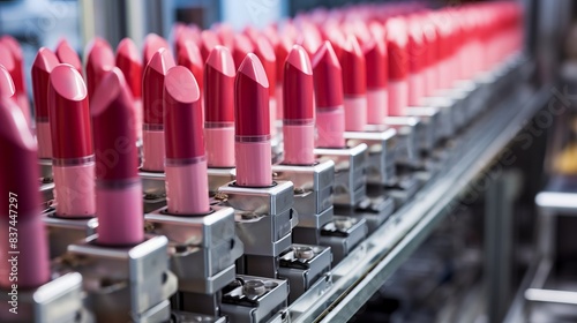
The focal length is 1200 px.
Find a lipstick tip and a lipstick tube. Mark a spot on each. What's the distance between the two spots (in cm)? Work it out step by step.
Lipstick tip: pixel (181, 85), depth ≈ 34.6 cm
Lipstick tube: pixel (117, 164), depth ≈ 32.4 cm
Gap in the image plane ≈ 2.7 cm
Depth gap = 34.6 − 32.4 = 2.2 cm
Distance = √(gap in the image plane² + depth gap²) = √(2.7² + 2.2²) = 3.5 cm
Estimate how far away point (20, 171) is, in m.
0.295
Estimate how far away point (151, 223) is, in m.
0.351
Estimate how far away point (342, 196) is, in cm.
45.4
